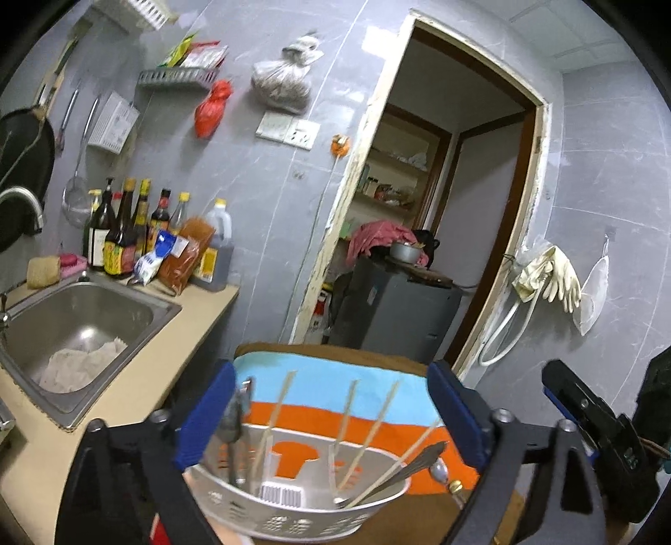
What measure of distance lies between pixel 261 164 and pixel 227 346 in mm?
605

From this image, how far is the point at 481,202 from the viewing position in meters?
1.328

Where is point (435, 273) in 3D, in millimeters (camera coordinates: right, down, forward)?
(604, -109, 1423)

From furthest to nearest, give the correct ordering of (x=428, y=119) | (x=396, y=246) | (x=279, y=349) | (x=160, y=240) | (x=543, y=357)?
1. (x=428, y=119)
2. (x=396, y=246)
3. (x=543, y=357)
4. (x=160, y=240)
5. (x=279, y=349)

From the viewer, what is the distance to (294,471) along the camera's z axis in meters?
0.217

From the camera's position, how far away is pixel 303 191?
0.705 meters

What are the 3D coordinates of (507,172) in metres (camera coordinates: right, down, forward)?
(0.991, -0.674, 1.088)

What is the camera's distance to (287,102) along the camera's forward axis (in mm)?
561

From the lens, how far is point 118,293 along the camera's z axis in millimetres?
475

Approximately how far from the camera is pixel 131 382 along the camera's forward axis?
0.929ft

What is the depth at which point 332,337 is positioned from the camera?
1807mm

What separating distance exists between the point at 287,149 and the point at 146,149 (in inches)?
19.24

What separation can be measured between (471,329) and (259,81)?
1.168 metres

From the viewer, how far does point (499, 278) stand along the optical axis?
88.7cm

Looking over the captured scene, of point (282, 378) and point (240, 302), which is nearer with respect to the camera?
point (282, 378)

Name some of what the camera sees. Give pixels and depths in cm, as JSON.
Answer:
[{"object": "striped cloth", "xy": [336, 390], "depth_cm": 44.4}]

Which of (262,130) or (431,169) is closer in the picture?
(262,130)

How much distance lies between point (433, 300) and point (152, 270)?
1239mm
